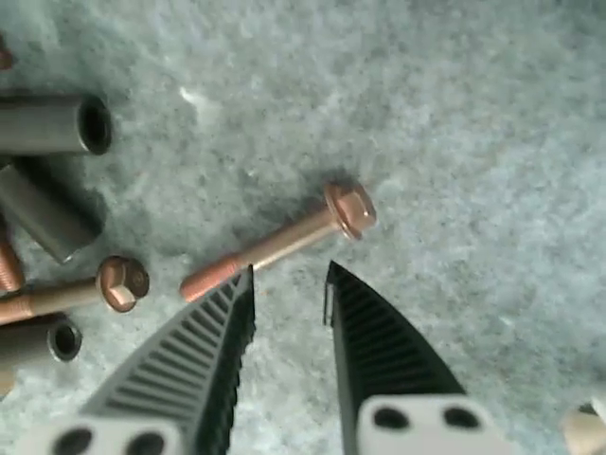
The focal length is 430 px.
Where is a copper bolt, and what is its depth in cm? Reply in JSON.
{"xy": [120, 283], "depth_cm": 15.6}
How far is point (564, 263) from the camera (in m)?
0.146
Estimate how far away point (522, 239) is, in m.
0.145
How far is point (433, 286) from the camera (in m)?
0.155
